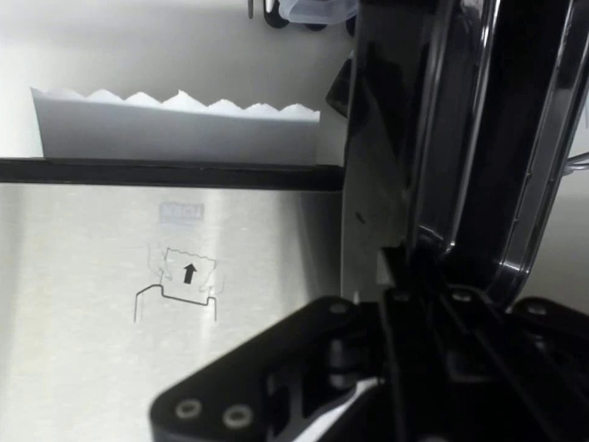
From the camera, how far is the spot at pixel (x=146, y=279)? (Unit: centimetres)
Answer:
Looks like 25.4 cm.
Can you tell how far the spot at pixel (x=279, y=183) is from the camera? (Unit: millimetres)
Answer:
Somewhere near 260 mm.
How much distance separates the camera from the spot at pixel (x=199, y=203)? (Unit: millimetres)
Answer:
258 mm, roughly.
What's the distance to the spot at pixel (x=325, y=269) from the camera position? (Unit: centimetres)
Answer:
Somewhere near 26.0 cm.
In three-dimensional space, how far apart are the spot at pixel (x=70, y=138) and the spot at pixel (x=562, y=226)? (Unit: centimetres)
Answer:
Around 45.8 cm.
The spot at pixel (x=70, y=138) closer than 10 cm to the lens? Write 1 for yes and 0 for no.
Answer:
0
